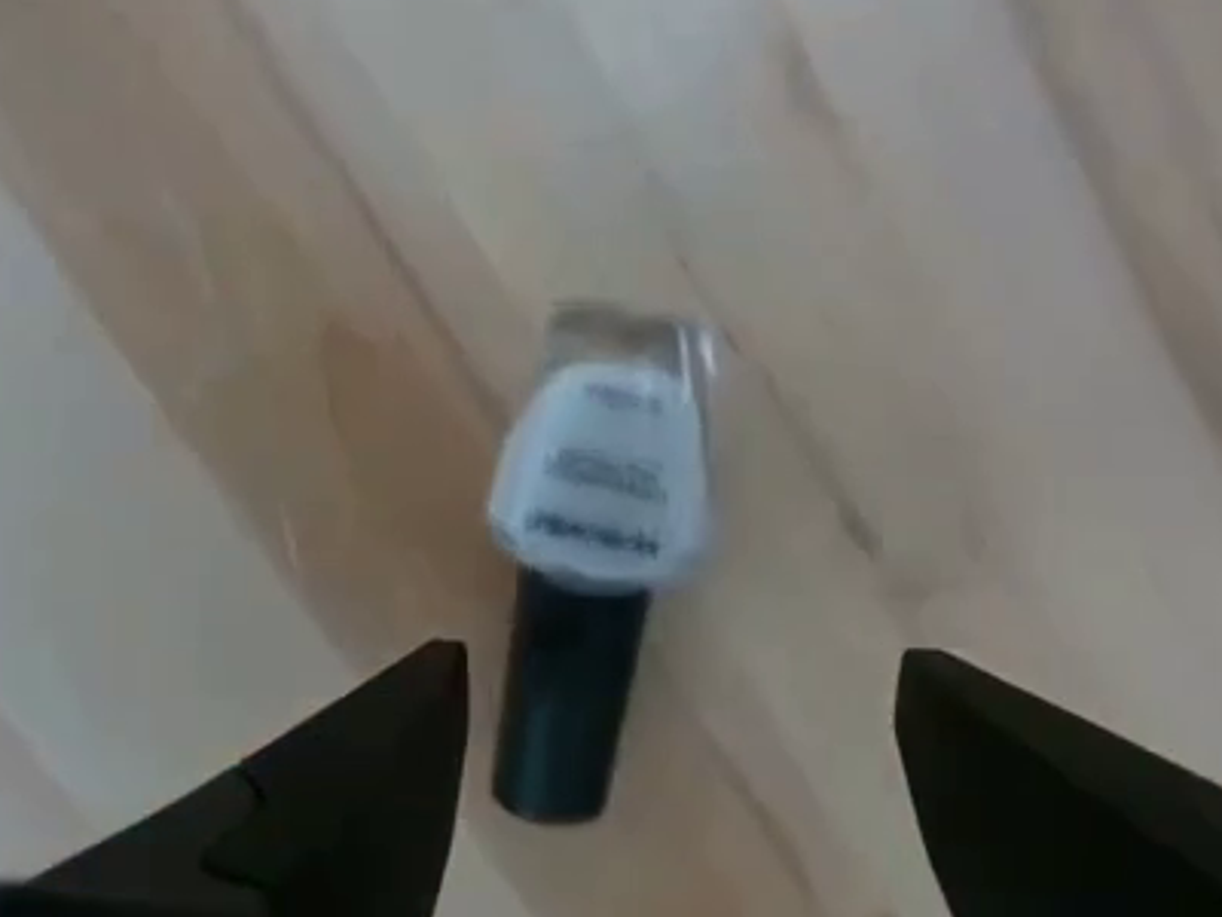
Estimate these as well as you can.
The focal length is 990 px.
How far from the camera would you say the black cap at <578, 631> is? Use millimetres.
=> 118
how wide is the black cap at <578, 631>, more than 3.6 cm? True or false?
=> False
